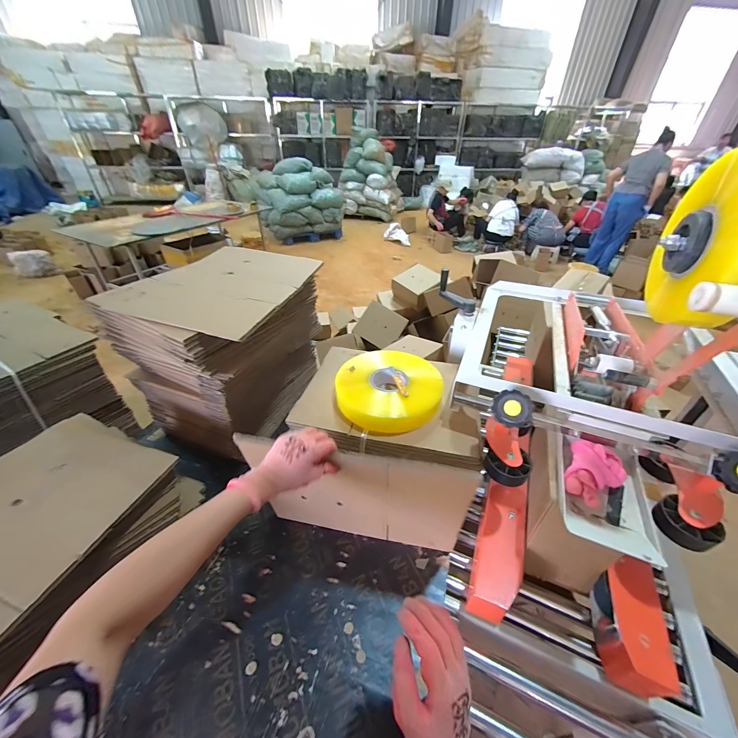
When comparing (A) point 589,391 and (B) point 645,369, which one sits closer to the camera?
(B) point 645,369

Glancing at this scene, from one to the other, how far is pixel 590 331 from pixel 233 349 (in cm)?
79.7

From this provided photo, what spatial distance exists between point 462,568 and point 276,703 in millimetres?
412

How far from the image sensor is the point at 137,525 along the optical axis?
1.887ft

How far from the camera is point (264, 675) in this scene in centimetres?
53.6

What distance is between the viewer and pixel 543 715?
1070 millimetres

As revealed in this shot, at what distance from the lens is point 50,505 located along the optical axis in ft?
1.801

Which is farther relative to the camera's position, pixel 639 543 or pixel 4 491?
pixel 4 491

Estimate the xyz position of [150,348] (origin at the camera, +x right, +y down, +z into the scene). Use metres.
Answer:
(-0.514, -0.049, 0.731)

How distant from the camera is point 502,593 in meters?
0.572

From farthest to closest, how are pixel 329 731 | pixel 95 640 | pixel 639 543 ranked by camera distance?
pixel 329 731 → pixel 639 543 → pixel 95 640

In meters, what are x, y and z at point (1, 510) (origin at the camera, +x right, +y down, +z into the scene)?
(-0.622, 0.241, 0.527)

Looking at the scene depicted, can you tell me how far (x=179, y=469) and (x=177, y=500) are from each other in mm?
259

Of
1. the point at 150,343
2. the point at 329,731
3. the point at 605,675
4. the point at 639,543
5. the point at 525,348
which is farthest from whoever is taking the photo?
the point at 525,348

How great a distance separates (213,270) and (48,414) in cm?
72.4

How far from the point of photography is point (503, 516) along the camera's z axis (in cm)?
66.5

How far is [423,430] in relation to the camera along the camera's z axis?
26.07 inches

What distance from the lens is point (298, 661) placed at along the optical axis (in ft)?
1.800

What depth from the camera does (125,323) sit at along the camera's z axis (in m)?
0.699

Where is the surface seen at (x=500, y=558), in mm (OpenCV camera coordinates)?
(256, 369, 605)

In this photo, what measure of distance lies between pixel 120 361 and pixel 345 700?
117.5cm

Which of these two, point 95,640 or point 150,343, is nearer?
point 95,640

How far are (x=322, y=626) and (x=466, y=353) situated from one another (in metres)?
0.620
